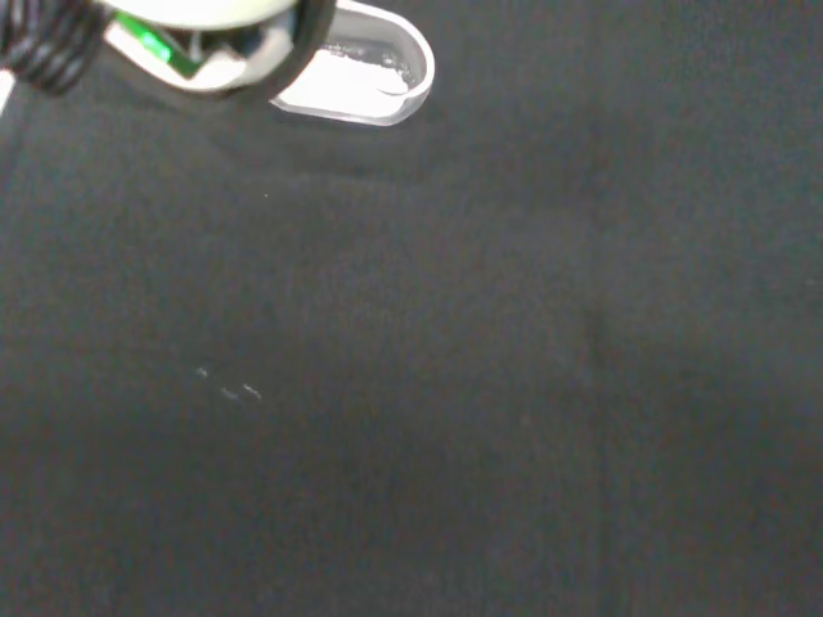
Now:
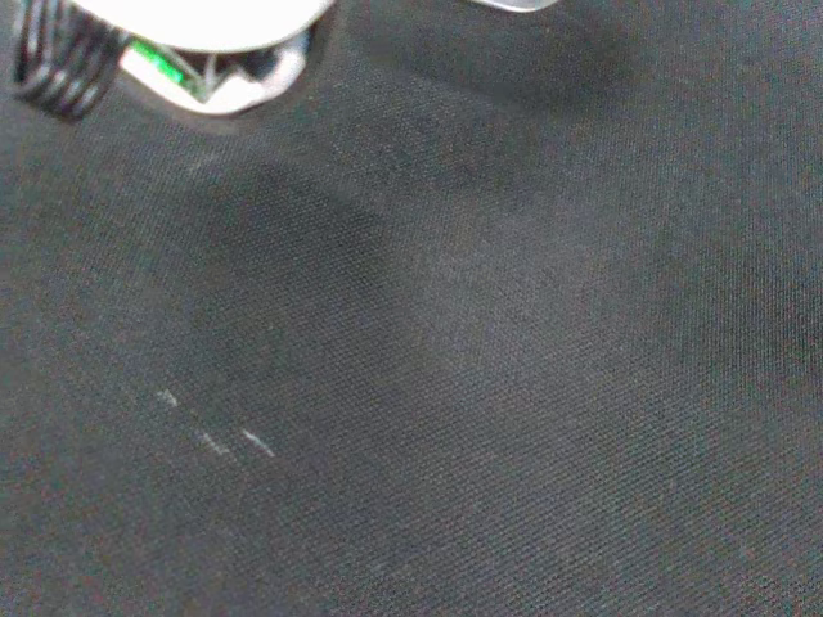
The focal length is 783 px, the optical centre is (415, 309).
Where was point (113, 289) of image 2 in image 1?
[165, 318]
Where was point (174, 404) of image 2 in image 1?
[205, 375]
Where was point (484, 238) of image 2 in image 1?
[375, 263]
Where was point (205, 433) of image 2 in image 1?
[222, 387]
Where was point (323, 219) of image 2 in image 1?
[279, 263]
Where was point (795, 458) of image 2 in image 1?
[564, 370]
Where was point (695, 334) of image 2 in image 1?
[504, 305]
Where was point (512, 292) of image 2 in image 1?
[394, 293]
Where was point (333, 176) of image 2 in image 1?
[284, 237]
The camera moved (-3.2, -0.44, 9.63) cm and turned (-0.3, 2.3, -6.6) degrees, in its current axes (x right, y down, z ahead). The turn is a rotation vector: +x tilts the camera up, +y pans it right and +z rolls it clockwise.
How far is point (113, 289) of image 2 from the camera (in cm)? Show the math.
Match in image 1: (165, 318)
Lens distortion: small
With the camera's turn undone = (165, 318) rotated by (0.3, -2.3, 6.6) degrees = (131, 283)
Parallax in x = 131 - 113 = 18 px
Pixels from centre = 131 - 415 = -284 px
Depth = (focal length * move right - pixels from centre * move ahead) / parallax = (783 * (-3.2) - (-284) * 9.63) / 18 = (-2505.6 - (-2734.92)) / 18 = 229.32 / 18 = 12.7 cm
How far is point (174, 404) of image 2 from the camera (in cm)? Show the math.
Match in image 1: (205, 375)
Lens distortion: small
With the camera's turn undone = (205, 375) rotated by (0.3, -2.3, 6.6) degrees = (165, 345)
Parallax in y = 345 - 404 = -59 px
Pixels from centre = 345 - 309 = 36 px
Depth = (focal length * move down - pixels from centre * move ahead) / parallax = (783 * (-0.44) - 36 * 9.63) / (-59) = (-344.52 - 346.68) / (-59) = -691.2 / (-59) = 11.7 cm
